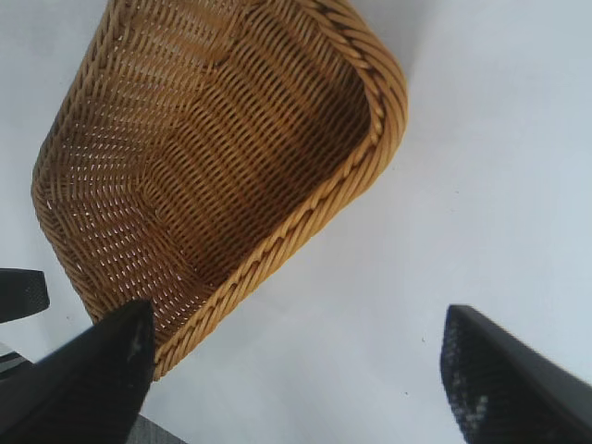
Q: What's the camera depth reading for the spot at pixel column 450, row 143?
A: 10.1 inches.
Q: How far is the spot at pixel column 209, row 393 from me, looking through this camera?
A: 15.2 inches.
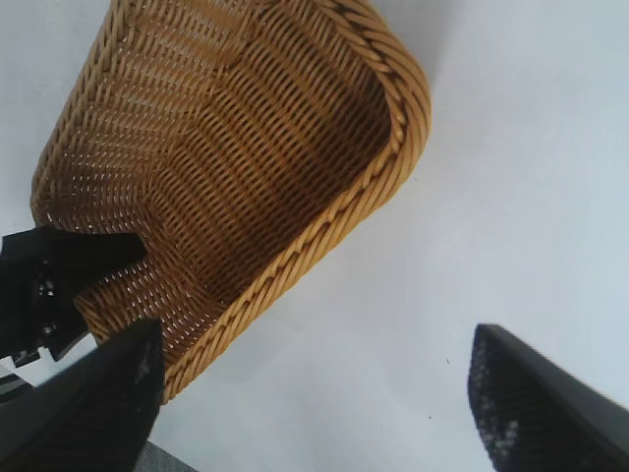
Q: What's the camera depth reading for the spot at pixel column 581, row 309?
A: 9.5 inches.
Q: How far is the spot at pixel column 582, row 395 from me, looking through this camera?
A: 3.4 inches.
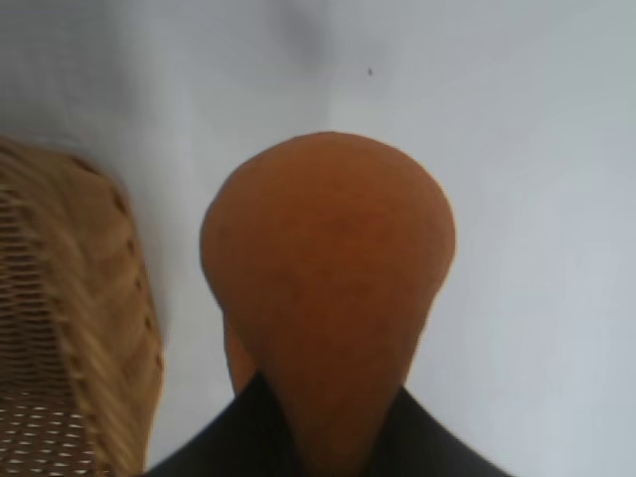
Q: What's the camera depth reading for the spot at pixel column 522, row 343?
A: 9.5 inches.
Q: How far is the spot at pixel column 6, row 320 from me, looking through this camera?
A: 10.2 inches.
